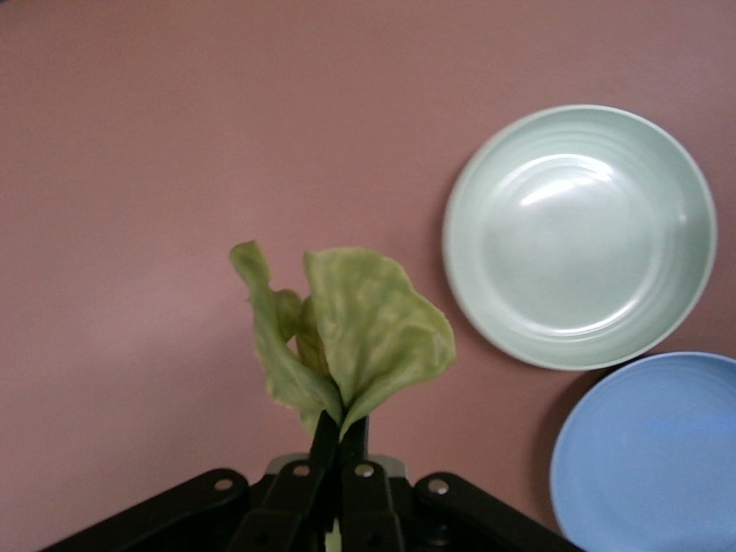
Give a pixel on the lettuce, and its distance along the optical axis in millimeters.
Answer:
(345,332), 147 millimeters

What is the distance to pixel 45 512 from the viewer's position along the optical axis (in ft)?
1.26

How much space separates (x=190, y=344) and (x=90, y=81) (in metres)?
0.23

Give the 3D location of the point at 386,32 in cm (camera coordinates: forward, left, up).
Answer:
(34.6, -1.2, 19.4)

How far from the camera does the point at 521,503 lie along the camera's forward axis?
36.2cm

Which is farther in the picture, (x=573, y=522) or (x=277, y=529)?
(x=573, y=522)

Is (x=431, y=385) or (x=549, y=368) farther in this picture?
(x=431, y=385)

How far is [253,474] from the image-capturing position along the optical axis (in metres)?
0.37

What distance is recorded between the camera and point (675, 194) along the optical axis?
33.3cm

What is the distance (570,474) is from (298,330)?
0.964 feet

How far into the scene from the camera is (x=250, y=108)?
1.167 feet

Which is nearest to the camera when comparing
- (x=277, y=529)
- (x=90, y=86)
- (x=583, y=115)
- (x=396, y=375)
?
(x=277, y=529)

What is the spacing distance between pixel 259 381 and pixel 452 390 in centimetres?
15.9

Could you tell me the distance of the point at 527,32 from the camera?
0.34 m

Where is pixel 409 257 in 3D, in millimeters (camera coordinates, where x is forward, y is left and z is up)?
(355, -30, 19)

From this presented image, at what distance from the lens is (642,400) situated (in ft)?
1.14

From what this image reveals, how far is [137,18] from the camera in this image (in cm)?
35.6

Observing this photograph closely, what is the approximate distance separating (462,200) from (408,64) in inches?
4.53
